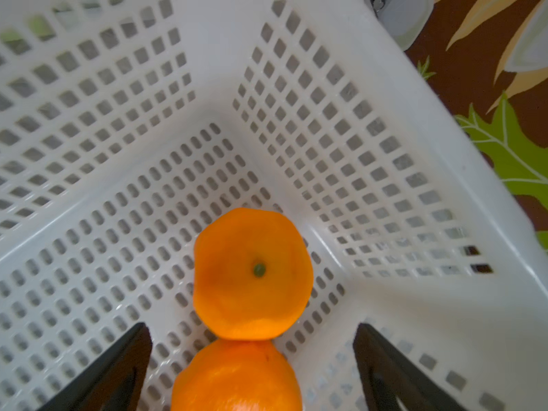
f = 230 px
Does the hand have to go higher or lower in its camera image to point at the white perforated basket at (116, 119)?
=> Up.
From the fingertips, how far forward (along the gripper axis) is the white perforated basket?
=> 8.2 centimeters.
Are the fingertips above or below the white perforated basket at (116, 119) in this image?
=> Below.
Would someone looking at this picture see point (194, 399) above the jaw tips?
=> No.
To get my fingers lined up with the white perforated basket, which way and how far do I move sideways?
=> 8.2 centimeters to the left.
